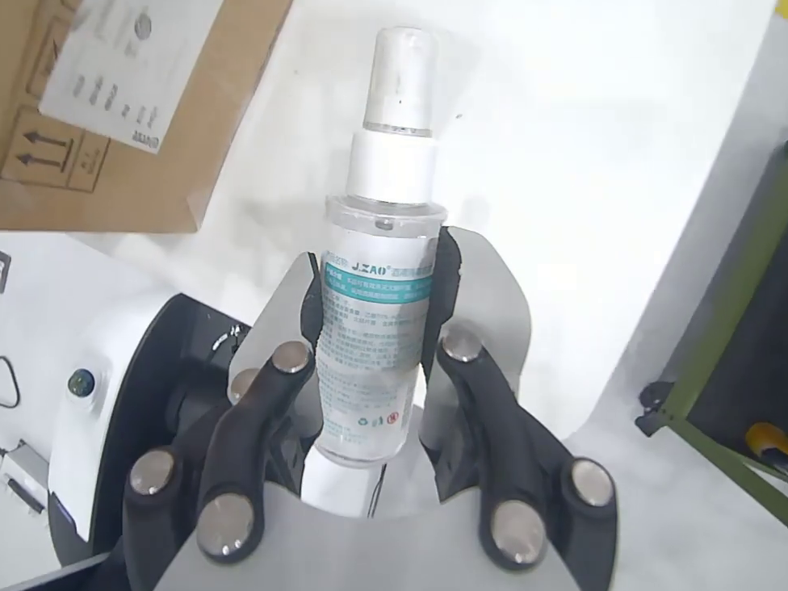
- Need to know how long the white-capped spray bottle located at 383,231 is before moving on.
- 5.3 inches.
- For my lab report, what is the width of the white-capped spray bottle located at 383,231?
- 1.2 inches.
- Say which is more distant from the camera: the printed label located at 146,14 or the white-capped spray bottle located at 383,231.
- The printed label.
